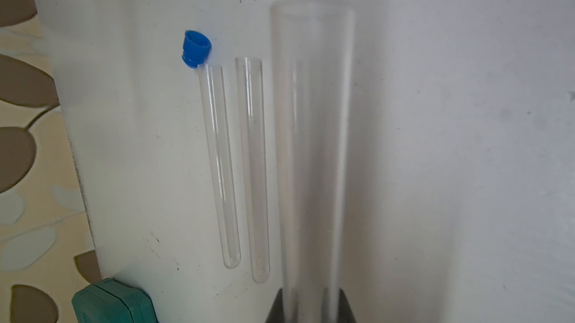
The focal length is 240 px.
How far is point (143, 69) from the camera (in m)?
0.226
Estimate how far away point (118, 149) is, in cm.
30.0
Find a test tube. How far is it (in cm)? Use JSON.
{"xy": [210, 72], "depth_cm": 17.5}
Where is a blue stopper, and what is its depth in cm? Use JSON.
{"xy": [196, 43], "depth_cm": 16.3}
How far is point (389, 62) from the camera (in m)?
0.107
